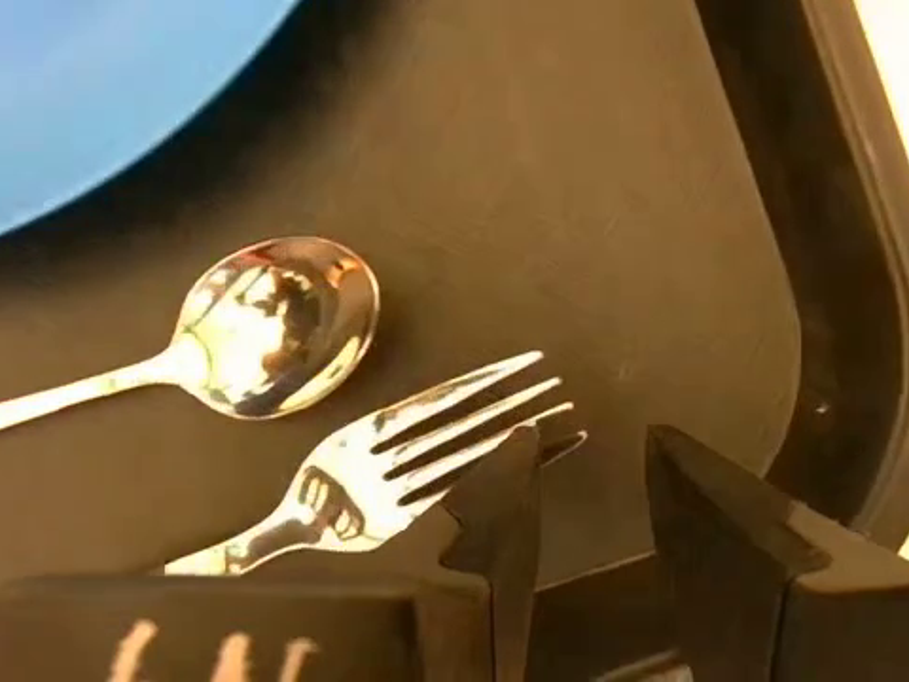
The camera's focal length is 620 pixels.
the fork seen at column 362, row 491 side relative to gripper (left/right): left
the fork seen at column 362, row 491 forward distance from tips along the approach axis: 1.2 centimeters
